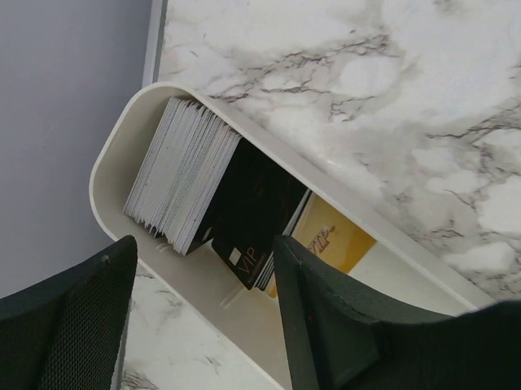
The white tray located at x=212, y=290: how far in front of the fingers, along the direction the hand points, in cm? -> 1.9
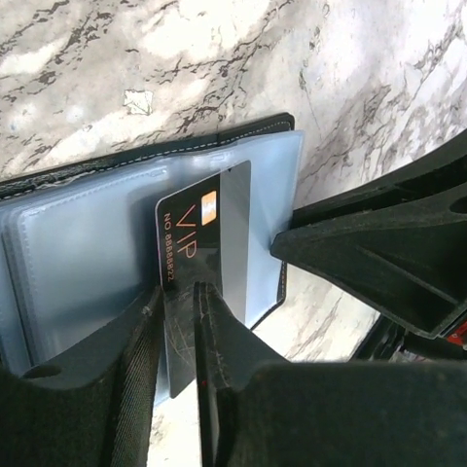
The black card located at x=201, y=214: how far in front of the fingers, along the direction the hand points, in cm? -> 2.1
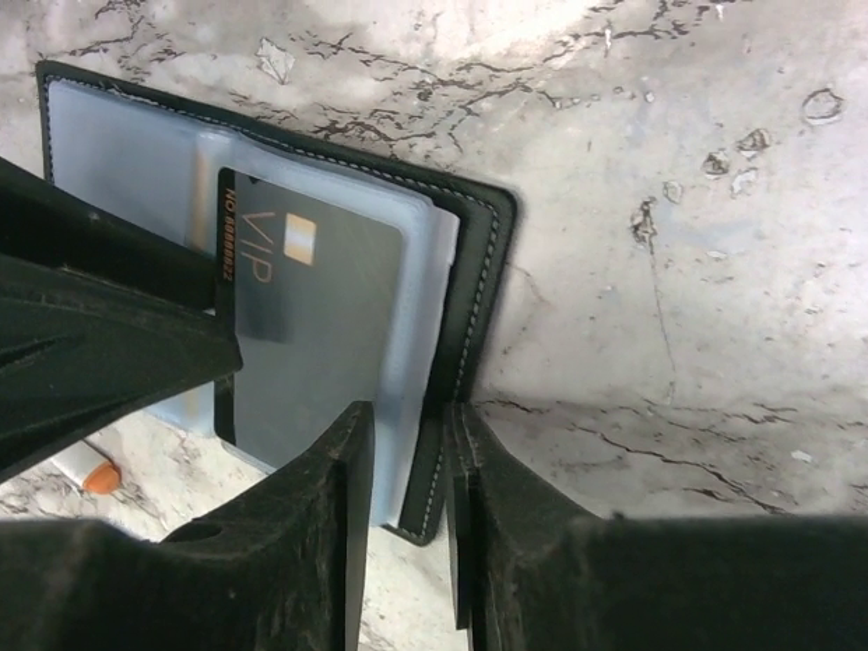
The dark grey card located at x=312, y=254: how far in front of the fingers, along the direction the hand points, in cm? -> 3.0
